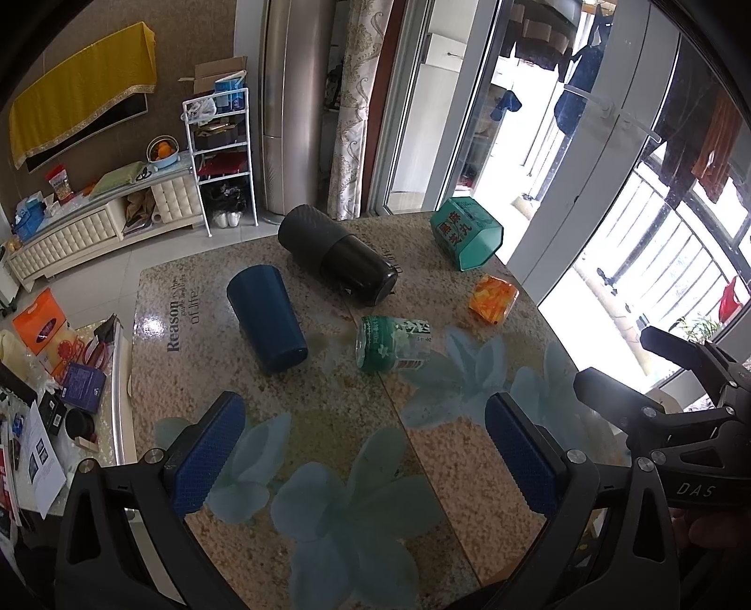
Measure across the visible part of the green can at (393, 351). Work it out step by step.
Real span ≈ 5.9 cm
Endpoints: (393, 317), (393, 371)
Span in the image = 371 - 317 = 54 px
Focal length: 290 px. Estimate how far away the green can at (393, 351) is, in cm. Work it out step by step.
Depth = focal length · real span / span in the image = 290 · 5.9 / 54 = 31.7 cm
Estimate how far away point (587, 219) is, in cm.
53.6
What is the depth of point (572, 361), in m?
0.396
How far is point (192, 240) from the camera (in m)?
1.413
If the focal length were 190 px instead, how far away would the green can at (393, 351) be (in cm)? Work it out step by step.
Depth = focal length · real span / span in the image = 190 · 5.9 / 54 = 20.8 cm
